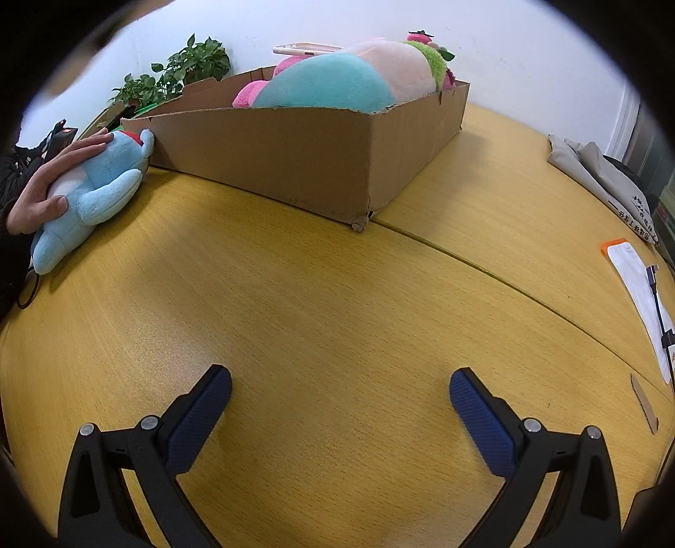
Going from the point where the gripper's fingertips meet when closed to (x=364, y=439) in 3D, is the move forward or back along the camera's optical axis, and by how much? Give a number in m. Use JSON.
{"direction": "back", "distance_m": 0.033}

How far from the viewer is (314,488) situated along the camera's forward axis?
0.084 metres

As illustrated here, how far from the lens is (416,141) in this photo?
0.168 metres

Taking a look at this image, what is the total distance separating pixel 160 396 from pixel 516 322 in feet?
0.654

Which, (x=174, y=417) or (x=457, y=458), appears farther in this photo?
(x=457, y=458)

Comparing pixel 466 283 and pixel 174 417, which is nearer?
pixel 174 417

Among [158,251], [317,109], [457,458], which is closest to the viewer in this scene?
[457,458]

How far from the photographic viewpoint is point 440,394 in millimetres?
107

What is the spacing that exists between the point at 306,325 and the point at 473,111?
0.676 metres

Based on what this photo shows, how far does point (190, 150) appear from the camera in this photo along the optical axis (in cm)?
18.8

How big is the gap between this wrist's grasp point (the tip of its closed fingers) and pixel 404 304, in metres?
0.045

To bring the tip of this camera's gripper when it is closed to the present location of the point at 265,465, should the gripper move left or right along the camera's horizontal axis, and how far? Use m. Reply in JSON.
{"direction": "left", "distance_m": 0.032}

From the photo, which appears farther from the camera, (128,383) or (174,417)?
(128,383)

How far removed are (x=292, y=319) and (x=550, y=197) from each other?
1.054 feet

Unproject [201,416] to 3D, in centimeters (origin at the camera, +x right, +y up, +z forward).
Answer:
(-5.0, -4.5, 7.6)

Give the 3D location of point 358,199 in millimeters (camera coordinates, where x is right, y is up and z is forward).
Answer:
(11, 55, 148)

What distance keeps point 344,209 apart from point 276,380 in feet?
0.359

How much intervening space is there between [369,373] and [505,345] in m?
0.078

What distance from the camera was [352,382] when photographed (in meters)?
0.111

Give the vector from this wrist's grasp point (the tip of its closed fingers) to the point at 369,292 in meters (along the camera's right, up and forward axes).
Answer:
(0.015, 0.036, 0.010)

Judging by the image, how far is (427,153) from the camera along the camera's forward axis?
0.214 meters

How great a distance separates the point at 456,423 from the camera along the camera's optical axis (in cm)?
9.9

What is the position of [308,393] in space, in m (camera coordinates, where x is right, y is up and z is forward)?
(-0.014, -0.045, 0.108)

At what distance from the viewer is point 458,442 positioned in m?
0.093

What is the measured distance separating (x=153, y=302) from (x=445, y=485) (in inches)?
7.28

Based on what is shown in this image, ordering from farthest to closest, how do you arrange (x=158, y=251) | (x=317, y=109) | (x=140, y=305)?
(x=158, y=251), (x=140, y=305), (x=317, y=109)

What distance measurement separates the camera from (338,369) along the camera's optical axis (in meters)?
0.115
